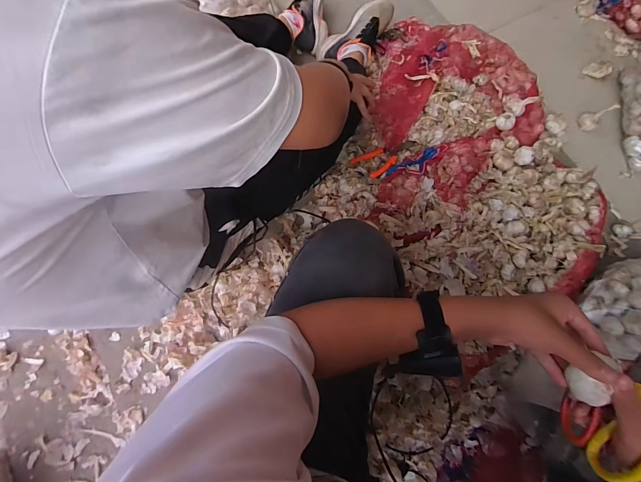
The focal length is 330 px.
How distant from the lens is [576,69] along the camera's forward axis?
1129 millimetres

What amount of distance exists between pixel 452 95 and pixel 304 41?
0.502m

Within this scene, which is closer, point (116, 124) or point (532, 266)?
point (116, 124)

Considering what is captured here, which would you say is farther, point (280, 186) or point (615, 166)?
point (615, 166)

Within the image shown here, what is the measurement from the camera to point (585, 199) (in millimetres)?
833

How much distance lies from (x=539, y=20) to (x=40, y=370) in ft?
6.745

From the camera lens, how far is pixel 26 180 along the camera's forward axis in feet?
0.784

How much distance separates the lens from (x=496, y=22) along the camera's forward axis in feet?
4.438

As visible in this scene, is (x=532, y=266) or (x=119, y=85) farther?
(x=532, y=266)

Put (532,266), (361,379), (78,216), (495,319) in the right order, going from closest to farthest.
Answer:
(78,216), (495,319), (361,379), (532,266)

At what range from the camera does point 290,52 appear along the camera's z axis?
3.422 ft

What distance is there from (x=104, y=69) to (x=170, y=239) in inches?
10.67

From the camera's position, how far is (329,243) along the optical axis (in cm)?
40.6

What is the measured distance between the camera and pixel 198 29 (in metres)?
0.238

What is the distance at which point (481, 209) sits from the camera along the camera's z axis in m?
0.841

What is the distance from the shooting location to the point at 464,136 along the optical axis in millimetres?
925

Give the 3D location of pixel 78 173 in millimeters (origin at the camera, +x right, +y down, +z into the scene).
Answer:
(-179, -51, 252)

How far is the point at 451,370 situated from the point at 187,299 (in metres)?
0.694

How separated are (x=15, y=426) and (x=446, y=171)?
4.357 feet

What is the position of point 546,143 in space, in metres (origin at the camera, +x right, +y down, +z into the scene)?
(0.677, -0.291, 0.941)

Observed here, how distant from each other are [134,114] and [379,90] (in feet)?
2.895

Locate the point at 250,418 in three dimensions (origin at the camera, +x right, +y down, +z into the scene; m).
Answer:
(-0.045, 0.115, 0.226)

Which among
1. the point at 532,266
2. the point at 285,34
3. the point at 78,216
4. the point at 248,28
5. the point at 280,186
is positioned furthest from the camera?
the point at 285,34
